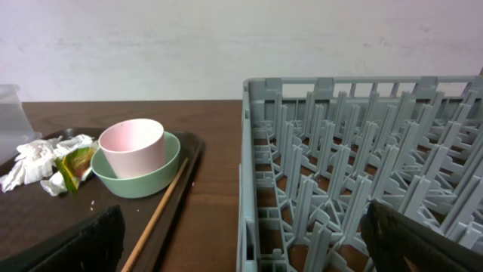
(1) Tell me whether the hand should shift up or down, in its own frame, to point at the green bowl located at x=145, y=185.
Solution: down
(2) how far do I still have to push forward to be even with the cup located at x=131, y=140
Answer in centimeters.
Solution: 21.9
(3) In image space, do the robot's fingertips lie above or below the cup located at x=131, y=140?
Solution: Below.
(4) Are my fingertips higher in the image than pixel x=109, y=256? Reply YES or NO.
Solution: YES.
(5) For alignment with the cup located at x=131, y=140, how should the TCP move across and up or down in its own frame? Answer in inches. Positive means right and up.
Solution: [-5.7, -2.8]
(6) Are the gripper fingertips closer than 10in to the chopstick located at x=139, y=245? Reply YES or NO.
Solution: YES.
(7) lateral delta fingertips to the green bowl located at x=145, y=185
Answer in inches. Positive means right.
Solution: -4.6
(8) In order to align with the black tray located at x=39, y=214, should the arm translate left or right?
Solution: left
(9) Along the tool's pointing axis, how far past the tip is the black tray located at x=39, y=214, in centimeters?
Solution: 16.1
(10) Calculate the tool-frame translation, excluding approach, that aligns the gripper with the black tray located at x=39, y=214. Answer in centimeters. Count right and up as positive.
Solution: [-25.2, -14.6]
